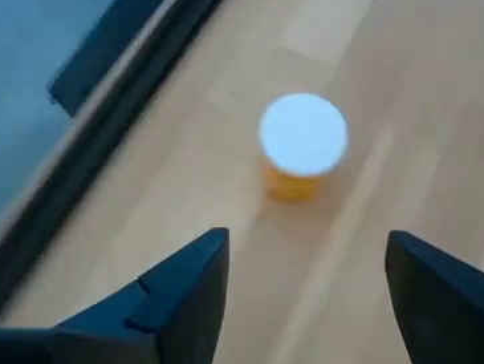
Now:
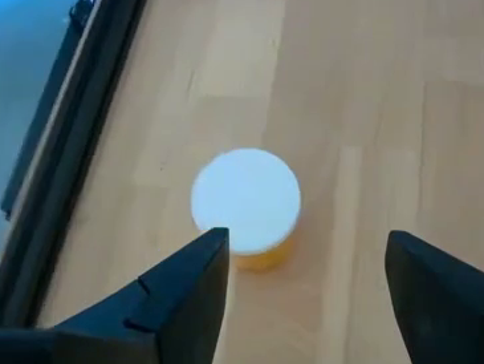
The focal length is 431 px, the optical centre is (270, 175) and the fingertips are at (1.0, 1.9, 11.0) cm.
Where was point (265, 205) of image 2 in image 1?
[316, 140]
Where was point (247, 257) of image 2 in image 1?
[286, 176]
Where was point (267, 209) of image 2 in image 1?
[317, 145]
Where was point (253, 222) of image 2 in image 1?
[303, 151]
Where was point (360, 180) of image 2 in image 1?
[387, 157]
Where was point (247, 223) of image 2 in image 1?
[297, 151]
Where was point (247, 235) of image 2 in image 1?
[295, 159]
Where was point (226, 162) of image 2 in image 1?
[292, 102]
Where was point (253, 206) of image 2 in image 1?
[307, 138]
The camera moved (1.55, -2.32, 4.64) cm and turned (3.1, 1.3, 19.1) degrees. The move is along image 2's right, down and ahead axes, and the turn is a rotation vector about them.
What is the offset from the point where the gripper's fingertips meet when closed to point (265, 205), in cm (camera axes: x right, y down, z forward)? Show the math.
Same point in image 1: (316, 140)
Lens distortion: small
With the camera's turn undone = (316, 140) rotated by (-3.1, -1.3, -19.1) degrees = (296, 152)
Shift in y = 152 - 205 = -53 px
Pixels from centre = 152 - 175 = -23 px
Depth = (focal length * move down - pixels from centre * move ahead) / shift = (431 * (-2.32) - (-23) * 4.64) / (-53) = (-999.92 - (-106.72)) / (-53) = -893.2 / (-53) = 16.9 cm
Right of the camera = (x - centre x) * depth / focal length = (265 - 270) * 16.9 / 431 = -0.2 cm
Down from the camera = (y - centre y) * depth / focal length = (205 - 175) * 16.9 / 431 = 1.2 cm
From the fingertips = (right, down, depth) - fingertips = (-0.2, 1.2, 16.9) - (1.0, 1.9, 11.0) = (-1.2, -0.7, 5.9) cm
Between the fingers? no
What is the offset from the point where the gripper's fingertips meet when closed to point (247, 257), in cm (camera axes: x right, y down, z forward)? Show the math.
Same point in image 1: (286, 176)
Lens distortion: small
With the camera's turn undone = (286, 176) rotated by (-3.1, -1.3, -19.1) degrees = (280, 195)
Shift in y = 195 - 257 = -62 px
Pixels from centre = 195 - 175 = 20 px
Depth = (focal length * move down - pixels from centre * move ahead) / shift = (431 * (-2.32) - 20 * 4.64) / (-62) = (-999.92 - 92.8) / (-62) = -1092.72 / (-62) = 17.6 cm
Right of the camera = (x - centre x) * depth / focal length = (247 - 270) * 17.6 / 431 = -0.9 cm
Down from the camera = (y - centre y) * depth / focal length = (257 - 175) * 17.6 / 431 = 3.3 cm
From the fingertips = (right, down, depth) - fingertips = (-0.9, 3.3, 17.6) - (1.0, 1.9, 11.0) = (-1.9, 1.4, 6.6) cm
Between the fingers? no
